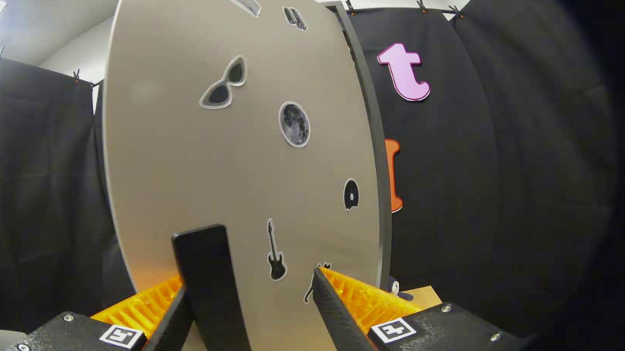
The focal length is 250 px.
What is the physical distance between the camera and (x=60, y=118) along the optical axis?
68.6 cm

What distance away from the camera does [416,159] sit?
35.70 inches

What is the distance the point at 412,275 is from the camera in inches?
36.39

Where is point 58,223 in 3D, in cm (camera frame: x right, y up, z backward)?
(-105.7, -25.8, -63.4)

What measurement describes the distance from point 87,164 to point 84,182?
0.106 metres

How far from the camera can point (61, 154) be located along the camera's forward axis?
2.259ft

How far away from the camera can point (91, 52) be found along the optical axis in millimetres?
1098

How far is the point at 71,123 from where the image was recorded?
0.748 metres

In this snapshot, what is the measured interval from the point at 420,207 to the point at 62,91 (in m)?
1.735

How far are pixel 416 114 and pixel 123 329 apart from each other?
1.023 metres

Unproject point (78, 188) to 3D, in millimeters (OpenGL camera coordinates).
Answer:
(-1034, -81, -759)

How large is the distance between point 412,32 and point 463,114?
450 mm

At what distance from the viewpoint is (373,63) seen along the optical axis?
89.8 cm

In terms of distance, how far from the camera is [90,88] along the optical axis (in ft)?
2.797

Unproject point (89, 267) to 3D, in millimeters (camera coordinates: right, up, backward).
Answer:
(-963, -507, -718)

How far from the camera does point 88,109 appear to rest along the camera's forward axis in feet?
2.767

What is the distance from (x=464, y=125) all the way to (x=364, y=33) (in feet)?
1.929

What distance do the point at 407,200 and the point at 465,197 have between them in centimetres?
26.4
